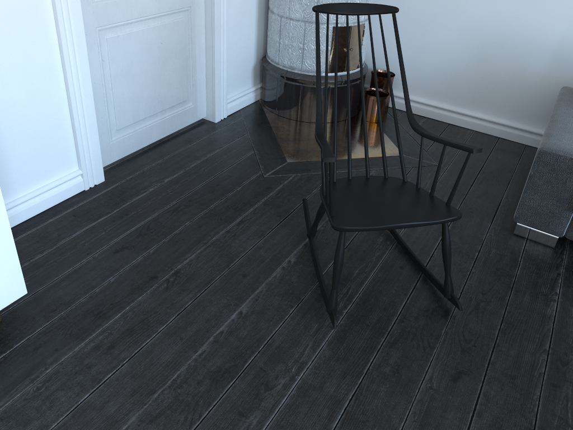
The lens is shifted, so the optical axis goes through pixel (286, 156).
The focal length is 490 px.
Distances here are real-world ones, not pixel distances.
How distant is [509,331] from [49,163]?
2108 millimetres

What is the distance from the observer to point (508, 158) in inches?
123

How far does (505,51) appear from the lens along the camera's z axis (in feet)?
10.4

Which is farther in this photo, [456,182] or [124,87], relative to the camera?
[124,87]

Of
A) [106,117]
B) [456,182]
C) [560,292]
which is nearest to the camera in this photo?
[456,182]

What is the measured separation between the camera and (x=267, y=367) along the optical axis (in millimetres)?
1672

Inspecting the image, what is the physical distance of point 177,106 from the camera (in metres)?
3.06

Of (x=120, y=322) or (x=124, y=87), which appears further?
(x=124, y=87)

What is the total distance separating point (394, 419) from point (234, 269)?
2.79ft

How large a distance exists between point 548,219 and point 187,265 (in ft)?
5.43

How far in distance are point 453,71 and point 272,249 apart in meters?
1.98

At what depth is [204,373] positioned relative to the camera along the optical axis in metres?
1.64

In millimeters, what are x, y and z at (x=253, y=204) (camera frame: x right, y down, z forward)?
(-169, 243, 2508)

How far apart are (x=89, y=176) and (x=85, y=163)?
85 mm

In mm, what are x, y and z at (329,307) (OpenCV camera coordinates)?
(160, 562, 1837)

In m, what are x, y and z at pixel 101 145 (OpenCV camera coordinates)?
(-0.98, -0.06, 2.62)

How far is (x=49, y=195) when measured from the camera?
7.70ft

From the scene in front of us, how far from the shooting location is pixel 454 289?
2.06 m

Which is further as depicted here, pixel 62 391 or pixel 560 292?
pixel 560 292

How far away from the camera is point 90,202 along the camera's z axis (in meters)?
2.43

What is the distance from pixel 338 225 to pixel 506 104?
2119 mm

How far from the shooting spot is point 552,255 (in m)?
2.30

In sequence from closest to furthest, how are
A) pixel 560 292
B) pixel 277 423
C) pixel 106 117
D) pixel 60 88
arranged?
pixel 277 423 → pixel 560 292 → pixel 60 88 → pixel 106 117
